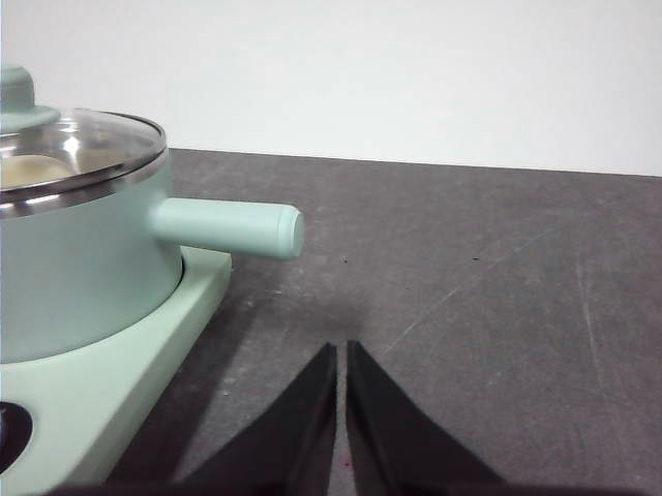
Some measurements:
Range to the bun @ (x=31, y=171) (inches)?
Approximately 9.6 in.
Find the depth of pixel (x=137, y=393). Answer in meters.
It's 0.231 m away.
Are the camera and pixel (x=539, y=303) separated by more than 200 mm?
Yes
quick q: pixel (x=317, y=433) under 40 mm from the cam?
No
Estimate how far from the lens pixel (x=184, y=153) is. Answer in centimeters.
It's about 73.5 cm away.
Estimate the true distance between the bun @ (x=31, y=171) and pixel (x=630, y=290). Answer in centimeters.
It's about 45.6 cm.
